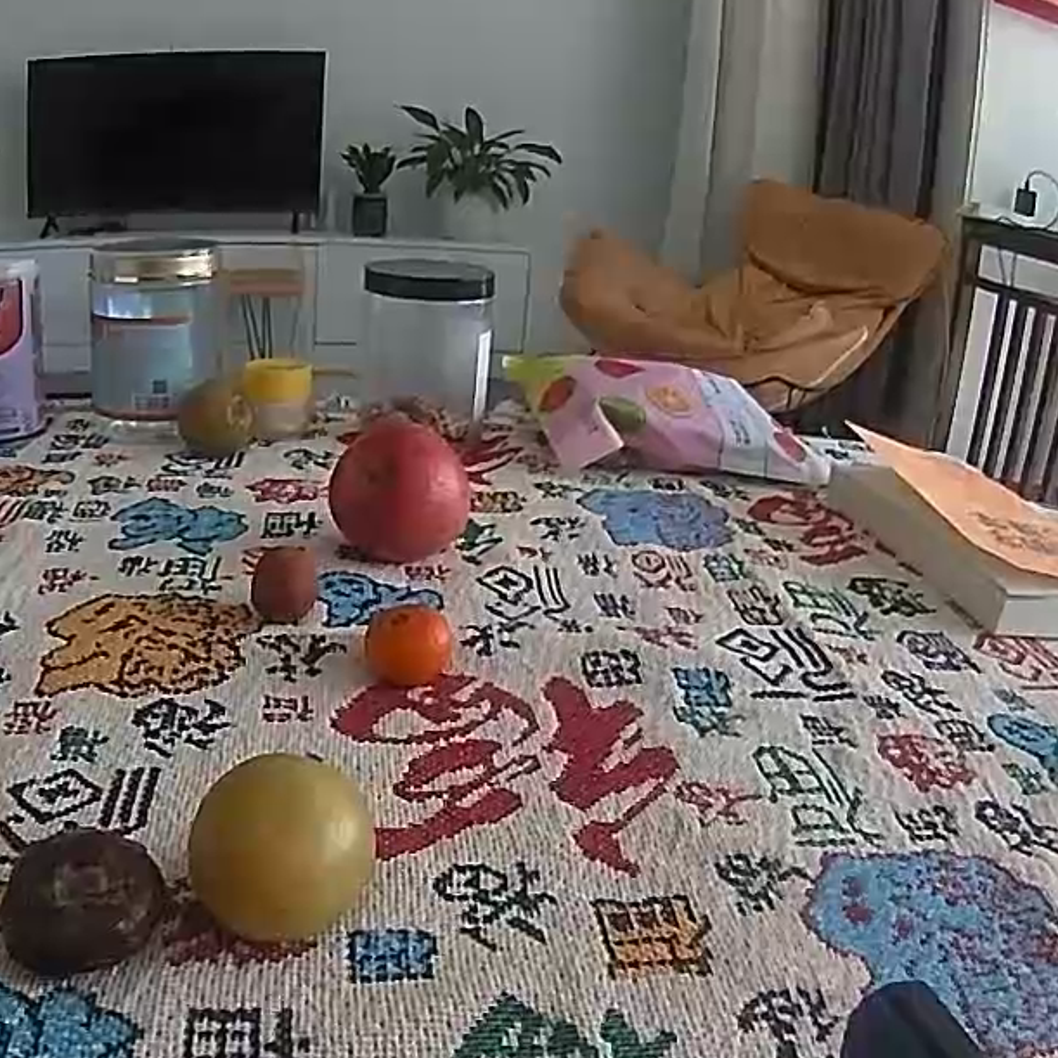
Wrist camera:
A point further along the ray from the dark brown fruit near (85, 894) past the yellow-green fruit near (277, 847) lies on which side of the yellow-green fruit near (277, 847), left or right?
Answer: right
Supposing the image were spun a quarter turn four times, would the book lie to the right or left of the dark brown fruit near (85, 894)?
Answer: right
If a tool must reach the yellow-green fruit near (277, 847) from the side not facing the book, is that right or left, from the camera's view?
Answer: left
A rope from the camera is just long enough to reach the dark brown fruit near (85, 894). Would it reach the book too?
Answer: no
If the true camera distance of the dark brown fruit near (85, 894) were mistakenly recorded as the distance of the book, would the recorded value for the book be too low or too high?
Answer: too low
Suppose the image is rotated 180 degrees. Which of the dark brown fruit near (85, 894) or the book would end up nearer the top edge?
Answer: the dark brown fruit
